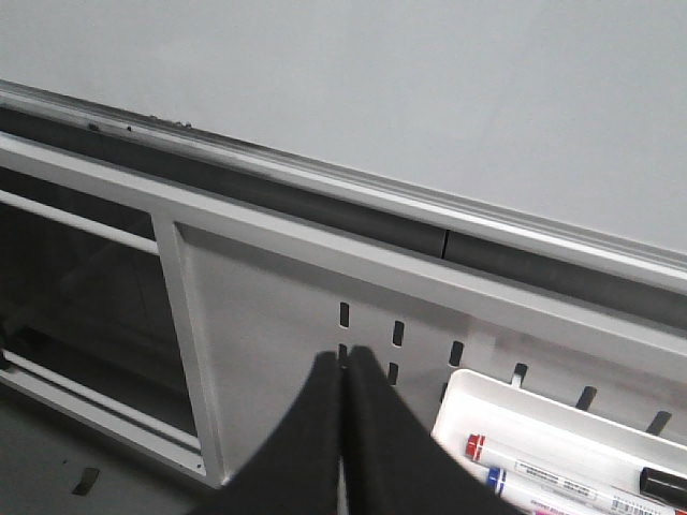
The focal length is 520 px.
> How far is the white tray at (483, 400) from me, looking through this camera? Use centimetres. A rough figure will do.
35 centimetres.
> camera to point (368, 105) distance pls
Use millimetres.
269 millimetres.
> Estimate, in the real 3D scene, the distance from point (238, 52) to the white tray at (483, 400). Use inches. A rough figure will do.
10 inches.
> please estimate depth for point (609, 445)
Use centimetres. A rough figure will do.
33 centimetres.
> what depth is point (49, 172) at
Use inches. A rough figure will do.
16 inches.
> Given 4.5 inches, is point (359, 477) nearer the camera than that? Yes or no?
Yes.
